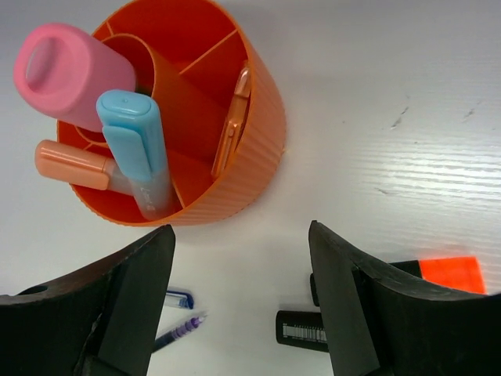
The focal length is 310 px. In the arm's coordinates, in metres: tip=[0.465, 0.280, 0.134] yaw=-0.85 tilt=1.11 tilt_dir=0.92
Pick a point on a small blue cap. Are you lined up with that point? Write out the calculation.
Small blue cap: pixel (129, 115)
Going straight down, the gripper lands at: (294, 238)
Error right in the picture ≈ -0.021 m
Error up in the picture ≈ 0.040 m
Picture right, in the arm's axes = (cos(yaw), sin(yaw)) = (cos(-0.85), sin(-0.85)) = (0.660, -0.751)
Picture up, in the arm's axes = (-sin(yaw), cos(yaw)) = (0.751, 0.660)
Move = error right × picture right + error up × picture up = -0.021 × (0.660, -0.751) + 0.040 × (0.751, 0.660) = (0.016, 0.042) m
New position = tip + move = (0.465, 0.280) + (0.016, 0.042) = (0.481, 0.322) m
Length of the move = √(0.016² + 0.042²) = 0.045 m
Lined up (within 0.02 m)? 0.045 ≥ 0.02, so no
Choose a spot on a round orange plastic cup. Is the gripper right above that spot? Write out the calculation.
Round orange plastic cup: pixel (199, 34)
Going straight down, the gripper lands at: (294, 238)
Error right in the picture ≈ -0.043 m
Error up in the picture ≈ 0.138 m
Picture right, in the arm's axes = (cos(yaw), sin(yaw)) = (cos(-0.85), sin(-0.85)) = (0.660, -0.751)
Picture up, in the arm's axes = (-sin(yaw), cos(yaw)) = (0.751, 0.660)
Move = error right × picture right + error up × picture up = -0.043 × (0.660, -0.751) + 0.138 × (0.751, 0.660) = (0.075, 0.123) m
New position = tip + move = (0.465, 0.280) + (0.075, 0.123) = (0.540, 0.403) m
Length of the move = √(0.075² + 0.123²) = 0.144 m
Lined up (within 0.02 m)? 0.144 ≥ 0.02, so no
